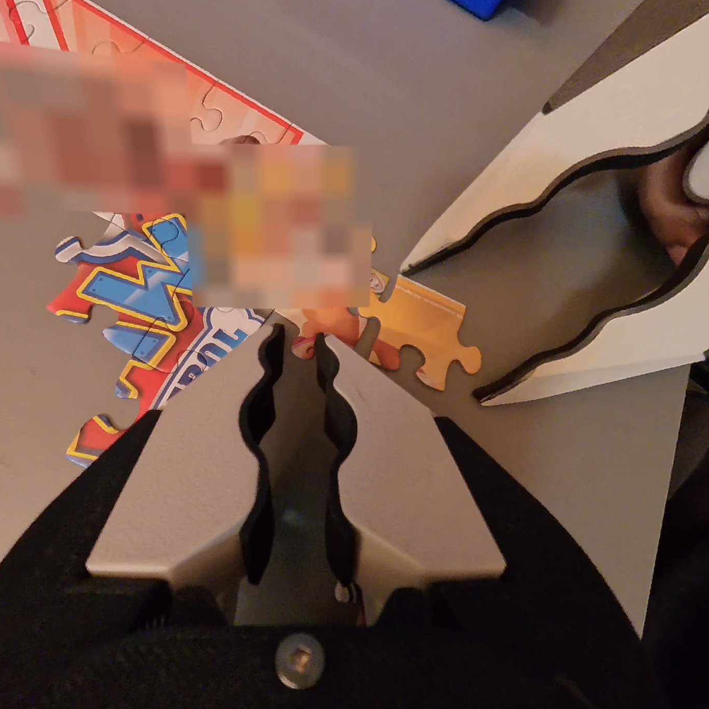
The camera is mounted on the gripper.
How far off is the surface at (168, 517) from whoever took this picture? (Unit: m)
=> Looks like 0.067 metres.
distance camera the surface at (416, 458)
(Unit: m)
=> I'd say 0.085 metres.
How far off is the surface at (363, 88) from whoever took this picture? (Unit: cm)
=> Around 19.5 centimetres.
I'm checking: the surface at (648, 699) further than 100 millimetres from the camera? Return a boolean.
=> false
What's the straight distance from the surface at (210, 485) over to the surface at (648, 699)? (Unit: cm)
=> It's about 6.8 centimetres.
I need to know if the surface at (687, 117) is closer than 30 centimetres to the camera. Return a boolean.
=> true
